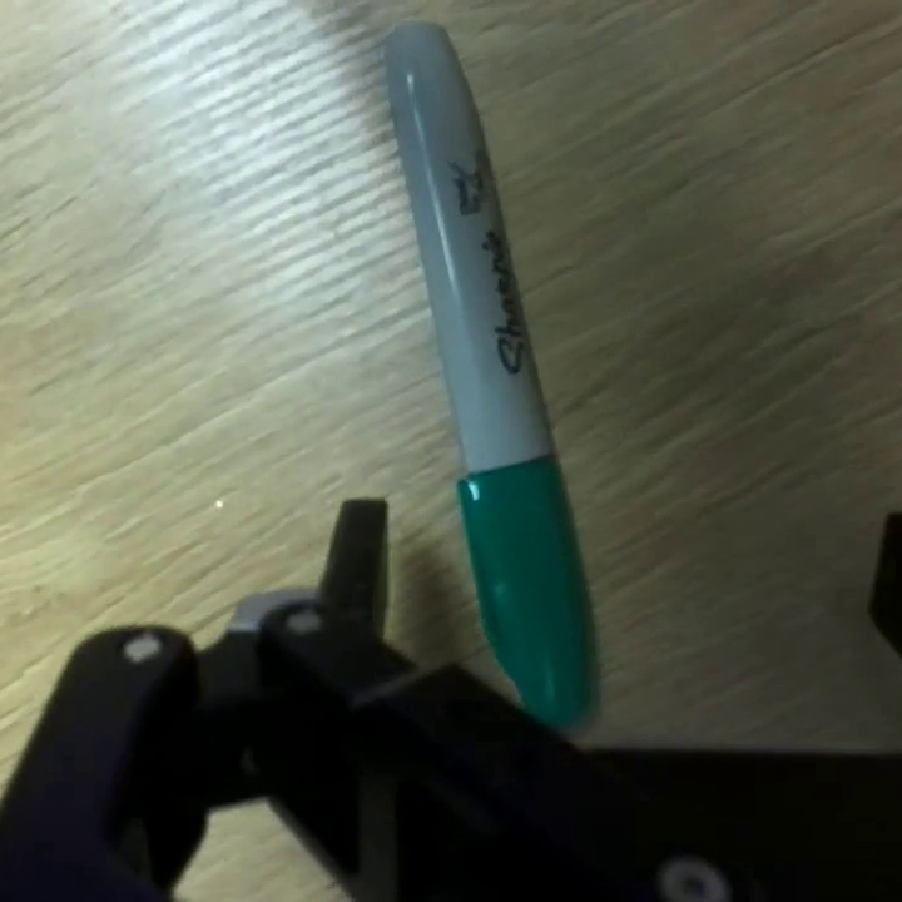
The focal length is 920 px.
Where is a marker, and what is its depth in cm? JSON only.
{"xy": [510, 490], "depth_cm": 17.5}
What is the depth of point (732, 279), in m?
0.19
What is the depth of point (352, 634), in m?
0.11
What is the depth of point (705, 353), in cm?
19.0
